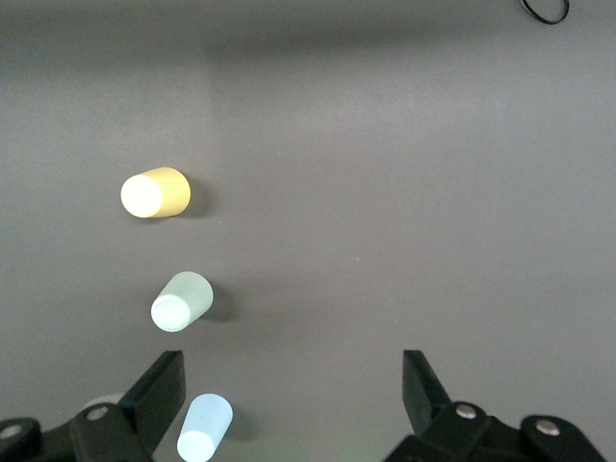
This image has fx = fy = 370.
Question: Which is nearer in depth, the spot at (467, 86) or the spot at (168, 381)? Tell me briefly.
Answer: Should be the spot at (168, 381).

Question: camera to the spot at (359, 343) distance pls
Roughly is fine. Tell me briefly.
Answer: 62cm.

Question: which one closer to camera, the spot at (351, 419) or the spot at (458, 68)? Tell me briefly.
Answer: The spot at (458, 68), by the look of it.

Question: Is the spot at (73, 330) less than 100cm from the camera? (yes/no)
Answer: yes

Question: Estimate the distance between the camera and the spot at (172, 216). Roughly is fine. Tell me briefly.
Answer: Somewhere near 58cm.

